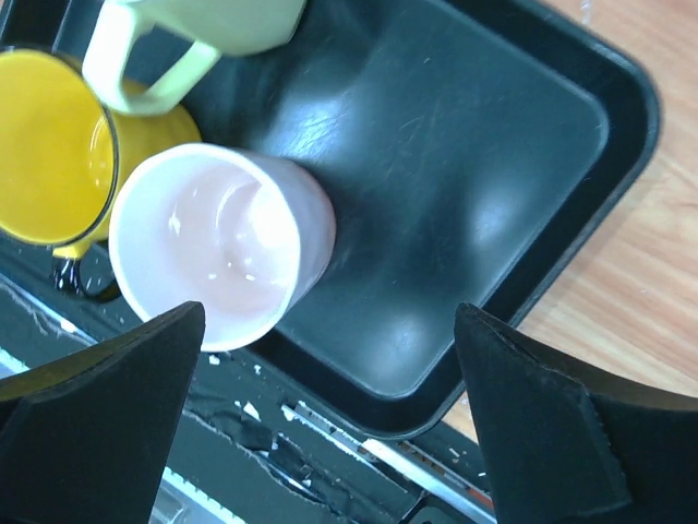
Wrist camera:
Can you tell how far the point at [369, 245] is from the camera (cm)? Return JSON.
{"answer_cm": 25.4}

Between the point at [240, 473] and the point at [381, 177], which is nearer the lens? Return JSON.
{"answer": "point at [381, 177]"}

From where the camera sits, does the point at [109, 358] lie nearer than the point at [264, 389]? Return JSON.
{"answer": true}

